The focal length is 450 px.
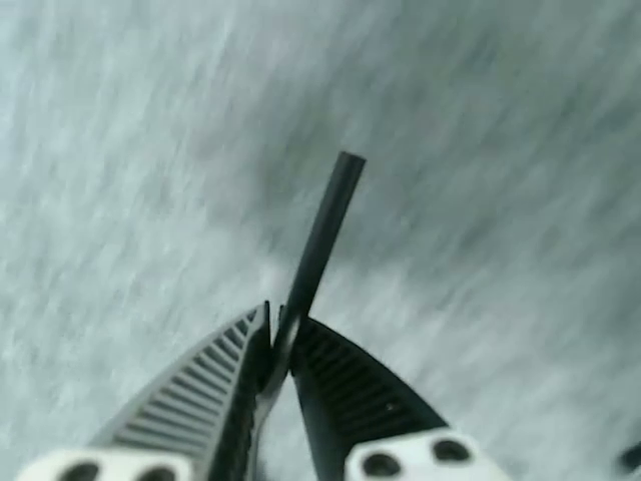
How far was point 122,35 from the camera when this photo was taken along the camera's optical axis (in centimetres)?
14.6

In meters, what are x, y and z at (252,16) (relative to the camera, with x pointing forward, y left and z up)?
(0.132, 0.019, 0.066)

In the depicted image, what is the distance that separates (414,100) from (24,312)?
173 mm

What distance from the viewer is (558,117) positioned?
11.5 centimetres

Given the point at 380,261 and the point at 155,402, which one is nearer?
the point at 155,402

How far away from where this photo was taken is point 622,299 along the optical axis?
0.120 metres

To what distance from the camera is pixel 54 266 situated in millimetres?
176

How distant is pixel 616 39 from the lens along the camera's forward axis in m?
0.108

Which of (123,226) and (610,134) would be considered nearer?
(610,134)

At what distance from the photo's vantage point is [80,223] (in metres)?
0.168

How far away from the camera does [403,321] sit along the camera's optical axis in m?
0.139

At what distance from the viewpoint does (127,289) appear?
0.551 ft

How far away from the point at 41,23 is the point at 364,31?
11.3cm

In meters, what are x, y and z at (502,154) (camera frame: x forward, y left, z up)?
(0.121, -0.049, 0.023)

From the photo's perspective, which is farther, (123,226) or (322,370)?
(123,226)

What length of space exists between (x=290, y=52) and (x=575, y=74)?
7.5 centimetres

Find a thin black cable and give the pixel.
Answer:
(321, 242)

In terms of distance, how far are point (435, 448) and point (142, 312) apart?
0.126 metres
